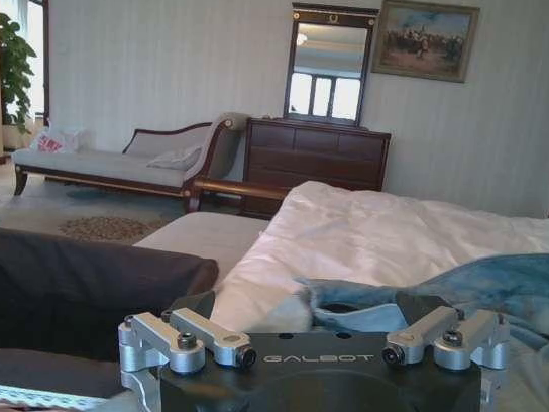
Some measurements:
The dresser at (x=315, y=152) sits 3.2 m from the camera.
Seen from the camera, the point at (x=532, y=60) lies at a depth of 3.3 m.
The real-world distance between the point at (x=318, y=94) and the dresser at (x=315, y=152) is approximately 0.7 m.
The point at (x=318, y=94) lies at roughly 3.6 m from the camera.
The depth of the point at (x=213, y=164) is 3.2 m.
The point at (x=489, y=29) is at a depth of 3.3 m.
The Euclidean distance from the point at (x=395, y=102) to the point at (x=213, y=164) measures 1.7 m.
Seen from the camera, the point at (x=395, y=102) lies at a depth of 3.5 m.
